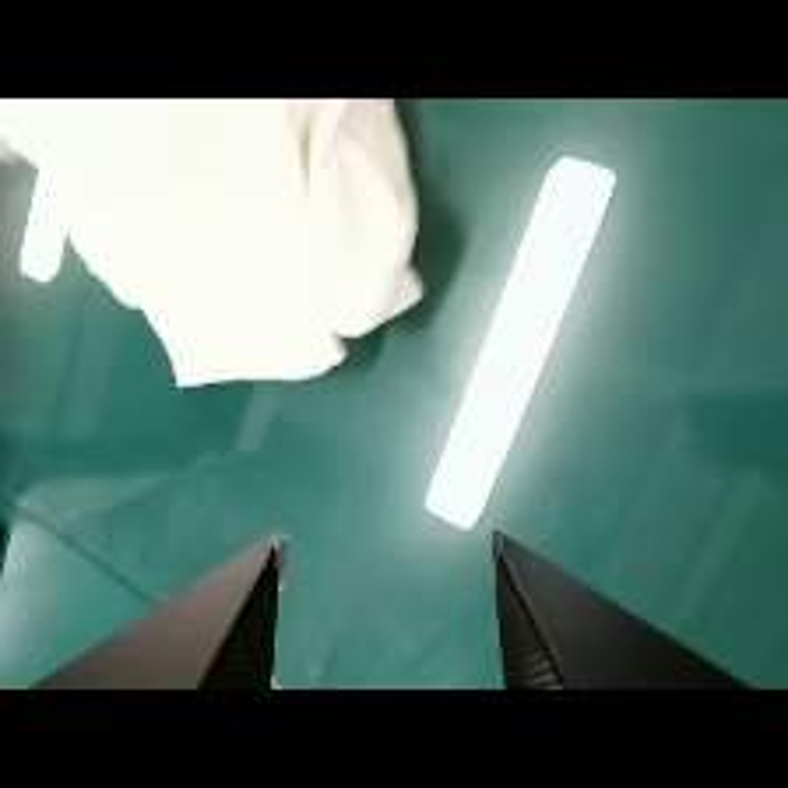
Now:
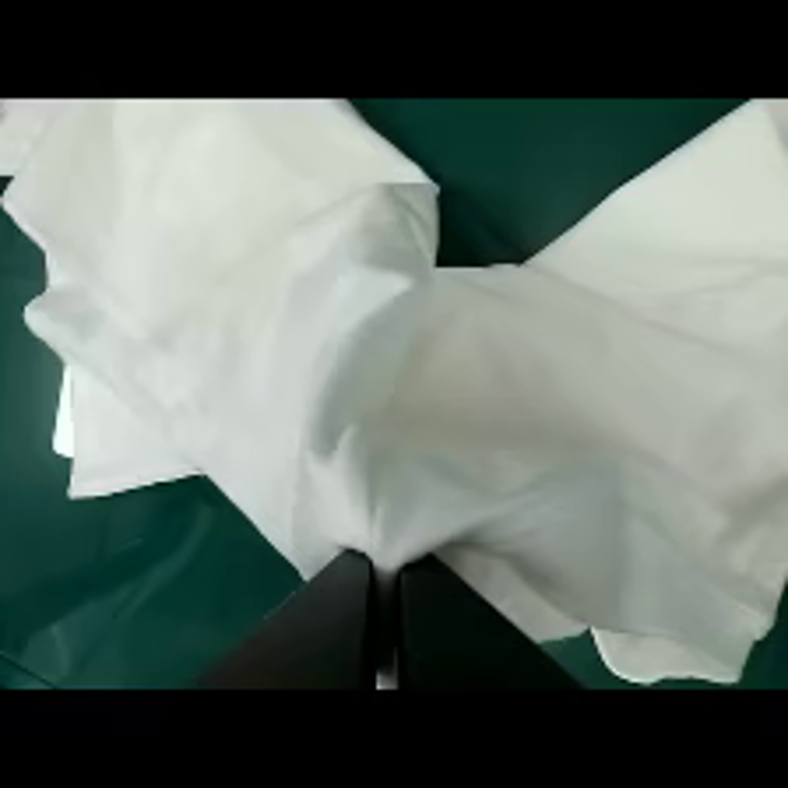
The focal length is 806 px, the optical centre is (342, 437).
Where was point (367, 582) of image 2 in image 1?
on the gripper
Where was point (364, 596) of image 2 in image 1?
on the gripper
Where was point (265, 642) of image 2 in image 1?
on the gripper
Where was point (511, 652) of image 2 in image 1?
on the gripper
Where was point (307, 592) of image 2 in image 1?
on the gripper
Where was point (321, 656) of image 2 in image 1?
on the gripper
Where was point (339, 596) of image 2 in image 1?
on the gripper
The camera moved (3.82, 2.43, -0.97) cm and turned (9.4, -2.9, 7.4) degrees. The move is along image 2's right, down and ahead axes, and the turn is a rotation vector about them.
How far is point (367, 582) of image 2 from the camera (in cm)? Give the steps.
Same point in image 1: it moves with the camera, so can't triangulate
Depth ~ 14.1 cm
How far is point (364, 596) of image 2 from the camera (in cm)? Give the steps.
Same point in image 1: it moves with the camera, so can't triangulate
Depth ~ 13.4 cm
